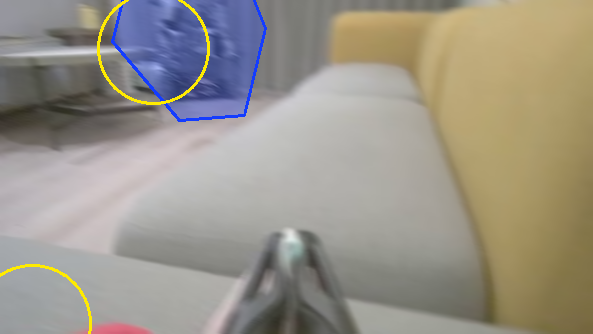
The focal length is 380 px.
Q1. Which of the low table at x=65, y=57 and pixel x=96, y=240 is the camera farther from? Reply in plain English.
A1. The low table at x=65, y=57.

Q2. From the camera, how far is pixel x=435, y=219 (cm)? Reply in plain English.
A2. Somewhere near 56.0 centimeters.

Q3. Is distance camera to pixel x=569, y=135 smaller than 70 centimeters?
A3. Yes.

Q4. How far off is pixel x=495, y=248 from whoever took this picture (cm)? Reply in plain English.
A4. 52.1 centimeters, roughly.

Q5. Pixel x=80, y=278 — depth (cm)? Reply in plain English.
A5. The depth is 36.4 centimeters.

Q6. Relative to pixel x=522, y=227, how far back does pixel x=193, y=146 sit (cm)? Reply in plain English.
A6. Roughly 159.6 centimeters.

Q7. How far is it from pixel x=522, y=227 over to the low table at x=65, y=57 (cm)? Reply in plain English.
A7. roughly 208.8 centimeters

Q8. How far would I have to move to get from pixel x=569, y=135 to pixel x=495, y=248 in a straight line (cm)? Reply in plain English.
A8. approx 19.9 centimeters

